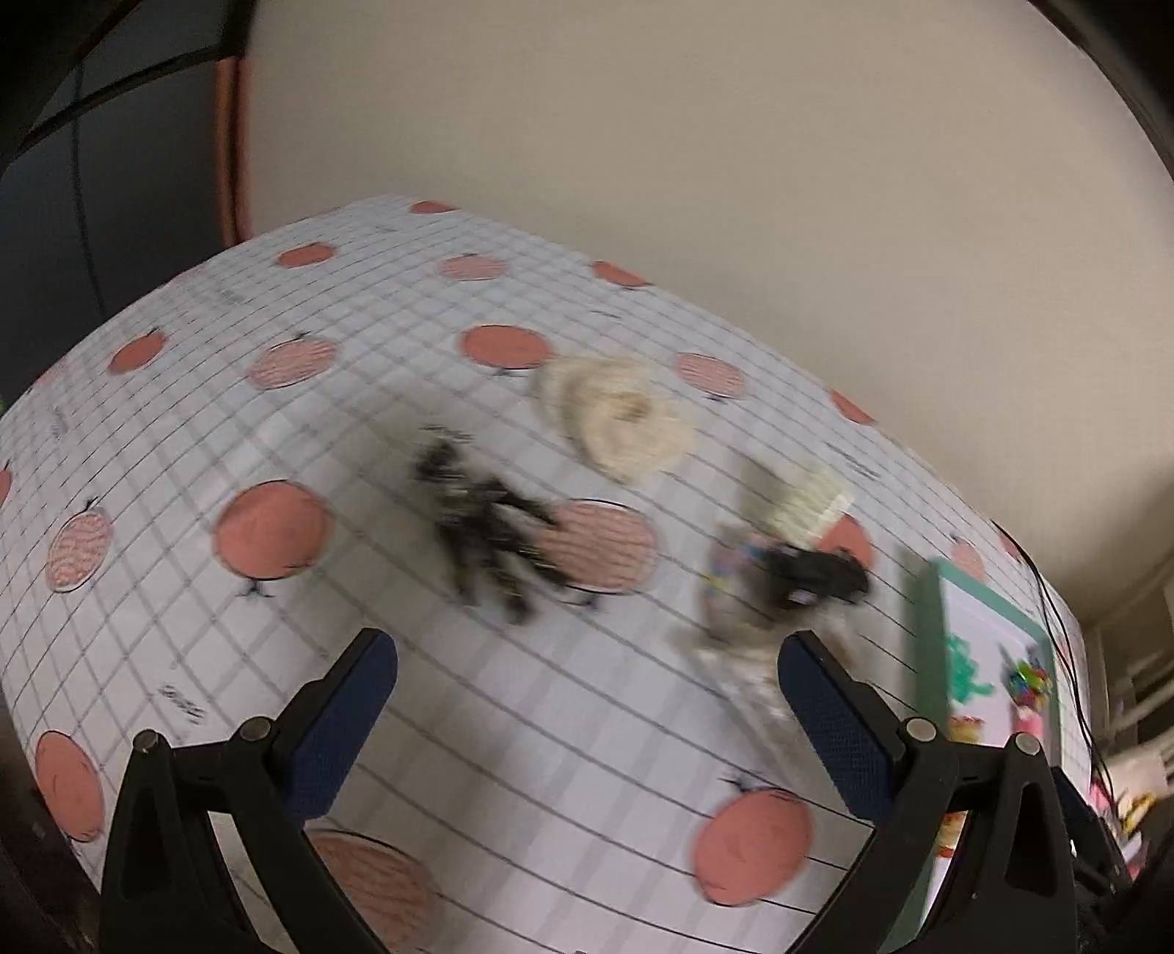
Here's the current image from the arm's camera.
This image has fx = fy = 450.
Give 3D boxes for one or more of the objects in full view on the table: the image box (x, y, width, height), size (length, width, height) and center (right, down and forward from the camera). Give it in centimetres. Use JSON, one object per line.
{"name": "black toy figure", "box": [415, 428, 154, 195], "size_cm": [9.7, 4.4, 3.1], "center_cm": [-5.1, 2.4, 21.1]}
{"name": "black toy figure", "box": [765, 544, 104, 65], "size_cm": [7.0, 3.3, 3.5], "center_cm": [12.8, 6.3, 23.3]}

